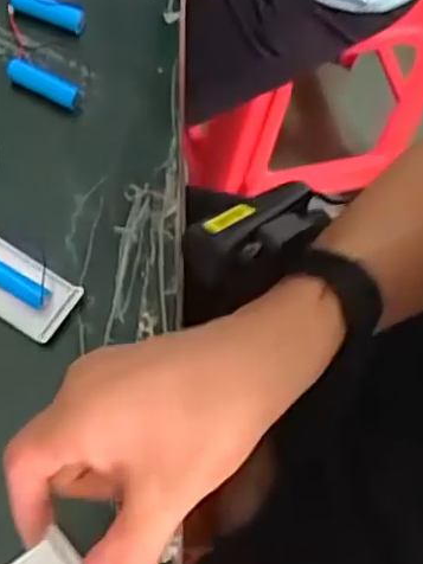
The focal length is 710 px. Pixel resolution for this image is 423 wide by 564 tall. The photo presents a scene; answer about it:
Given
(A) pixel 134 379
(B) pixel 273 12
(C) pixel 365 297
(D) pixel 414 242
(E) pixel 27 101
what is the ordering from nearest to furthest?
1. (A) pixel 134 379
2. (C) pixel 365 297
3. (D) pixel 414 242
4. (E) pixel 27 101
5. (B) pixel 273 12

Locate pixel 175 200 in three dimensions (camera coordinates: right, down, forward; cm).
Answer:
(-2.3, -4.9, 44.8)

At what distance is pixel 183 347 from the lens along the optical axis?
11.91 inches

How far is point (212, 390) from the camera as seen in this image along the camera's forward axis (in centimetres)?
29.4

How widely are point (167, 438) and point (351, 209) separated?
17.4cm

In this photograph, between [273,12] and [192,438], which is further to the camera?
[273,12]

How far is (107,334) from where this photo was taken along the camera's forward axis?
413 mm

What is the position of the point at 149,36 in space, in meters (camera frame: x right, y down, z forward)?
(-0.044, -0.166, 0.497)

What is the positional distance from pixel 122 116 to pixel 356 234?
17.3cm

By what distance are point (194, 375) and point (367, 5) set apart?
23.75 inches

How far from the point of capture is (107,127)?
46.0cm

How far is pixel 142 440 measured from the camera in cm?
28.3

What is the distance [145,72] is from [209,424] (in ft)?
0.908

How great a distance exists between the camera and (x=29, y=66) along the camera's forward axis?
460 mm

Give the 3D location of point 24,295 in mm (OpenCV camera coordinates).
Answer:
(-107, 8, 399)

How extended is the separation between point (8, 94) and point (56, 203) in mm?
91

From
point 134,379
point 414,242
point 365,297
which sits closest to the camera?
point 134,379

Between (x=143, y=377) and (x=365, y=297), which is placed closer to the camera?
(x=143, y=377)

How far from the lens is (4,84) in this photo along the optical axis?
0.471 metres

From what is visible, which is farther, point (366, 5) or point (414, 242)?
point (366, 5)

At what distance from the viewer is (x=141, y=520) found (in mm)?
283

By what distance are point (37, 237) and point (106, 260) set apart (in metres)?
0.045

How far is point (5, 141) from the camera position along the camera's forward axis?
441 millimetres
